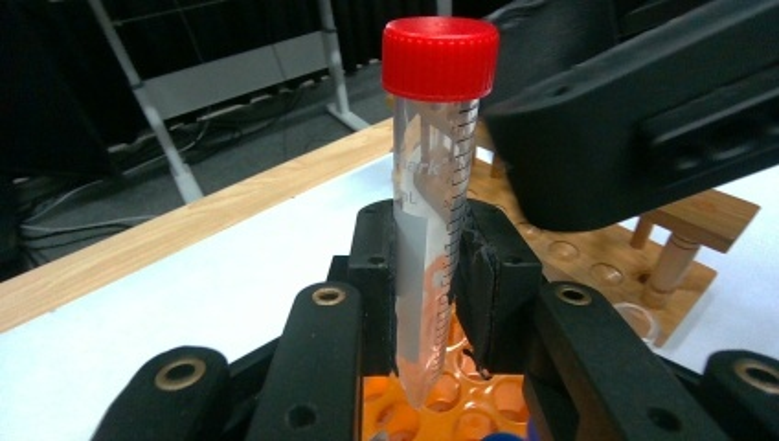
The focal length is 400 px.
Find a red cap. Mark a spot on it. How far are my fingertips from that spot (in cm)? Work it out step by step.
Where the fingertips would meet: at (426, 244), depth ~ 11.2 cm
Red cap: at (440, 50), depth ~ 5.8 cm
Ahead = object depth - fingertip depth = 5.8 - 11.2 = -5.4 cm
Right of the fingertips ~ -0.3 cm
Down from the fingertips ~ -3.1 cm
Distance = sqrt(ahead**2 + right**2 + down**2) = sqrt((-5.4)**2 + (-0.3)**2 + (-3.1)**2) = 6.2 cm
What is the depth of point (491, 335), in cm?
7.7
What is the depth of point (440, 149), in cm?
6.8
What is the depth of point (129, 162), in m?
1.752
